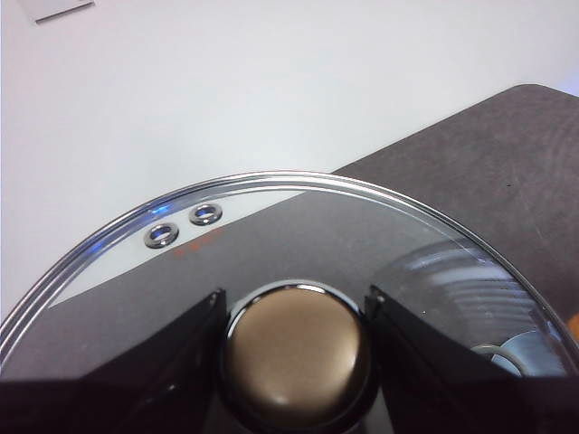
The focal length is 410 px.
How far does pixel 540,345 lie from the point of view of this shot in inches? 6.7 inches
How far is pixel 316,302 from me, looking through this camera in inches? 4.3 inches
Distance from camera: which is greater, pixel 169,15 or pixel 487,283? pixel 169,15
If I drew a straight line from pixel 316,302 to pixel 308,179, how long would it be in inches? 4.5 inches
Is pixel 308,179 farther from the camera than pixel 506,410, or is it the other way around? pixel 308,179
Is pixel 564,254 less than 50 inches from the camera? yep
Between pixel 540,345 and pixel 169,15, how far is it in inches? 26.9 inches
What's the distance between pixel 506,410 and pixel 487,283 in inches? 5.7 inches
